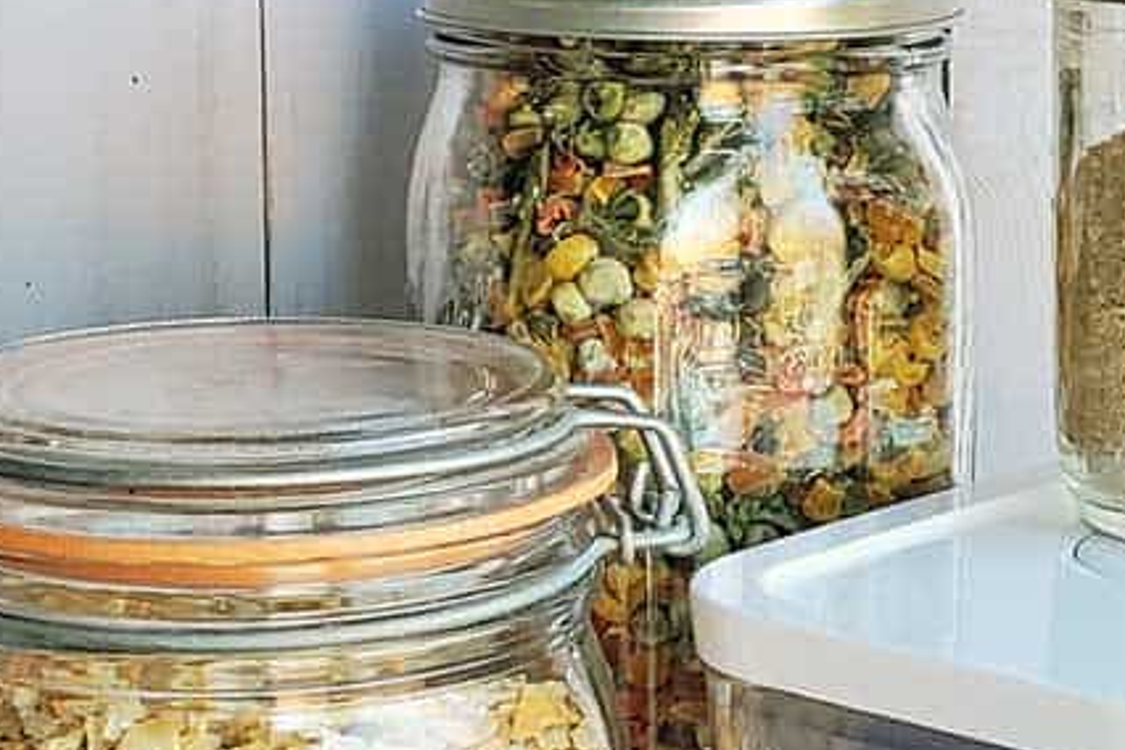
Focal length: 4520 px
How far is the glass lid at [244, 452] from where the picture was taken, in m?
0.640
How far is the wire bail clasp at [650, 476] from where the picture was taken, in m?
0.720
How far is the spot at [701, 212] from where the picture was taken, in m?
0.716
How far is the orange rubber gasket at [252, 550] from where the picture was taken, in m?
0.634
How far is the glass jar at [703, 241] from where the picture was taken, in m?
0.716
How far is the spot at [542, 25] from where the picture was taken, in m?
0.715
